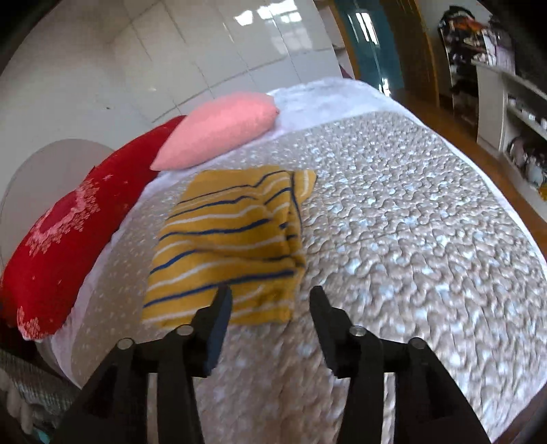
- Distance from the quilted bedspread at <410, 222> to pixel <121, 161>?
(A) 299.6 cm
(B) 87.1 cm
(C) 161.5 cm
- B
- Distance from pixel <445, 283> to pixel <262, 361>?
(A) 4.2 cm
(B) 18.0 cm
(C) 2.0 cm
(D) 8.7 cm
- B
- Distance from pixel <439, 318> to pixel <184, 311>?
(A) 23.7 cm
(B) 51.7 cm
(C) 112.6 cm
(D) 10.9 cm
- A
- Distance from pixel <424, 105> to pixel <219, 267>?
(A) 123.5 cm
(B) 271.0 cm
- B
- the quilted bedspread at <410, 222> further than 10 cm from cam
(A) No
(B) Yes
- B
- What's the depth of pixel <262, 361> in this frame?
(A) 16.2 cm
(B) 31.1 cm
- A
